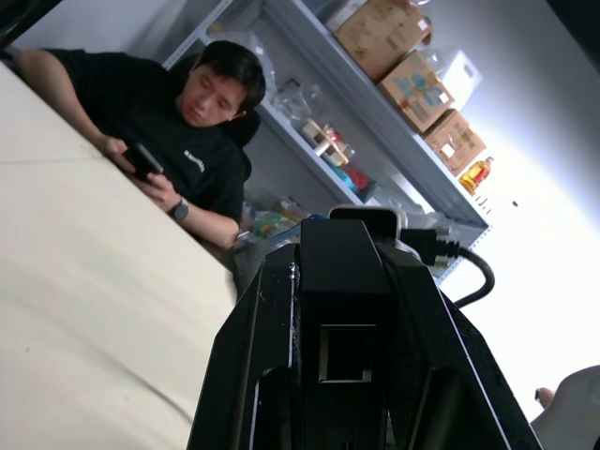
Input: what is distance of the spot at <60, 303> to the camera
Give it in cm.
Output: 27.3 cm
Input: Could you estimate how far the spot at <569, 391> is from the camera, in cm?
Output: 30.0 cm
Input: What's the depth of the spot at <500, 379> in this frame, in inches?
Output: 2.4 in
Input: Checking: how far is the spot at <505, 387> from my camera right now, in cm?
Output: 5.9 cm
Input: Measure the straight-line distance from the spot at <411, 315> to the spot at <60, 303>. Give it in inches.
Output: 11.5 in
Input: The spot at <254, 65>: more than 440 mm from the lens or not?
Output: yes
